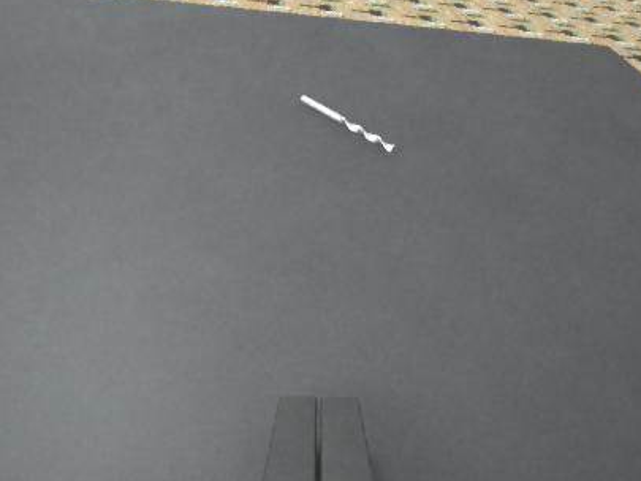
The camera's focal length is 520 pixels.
Input: Range to the spot at x=436, y=340 (centimeters)? Leave out the unit.
Output: 16.3
Input: Can you tell how far the spot at x=163, y=295 is from the camera (centimeters)? Leave out the unit.
Output: 16.1
Input: Of the spot at x=279, y=7 and the spot at x=34, y=2, is the latter farther from the camera?
Output: No.
Input: Depth estimate for the spot at x=176, y=208, please. (in centimeters) Leave out the unit.
Output: 19.1
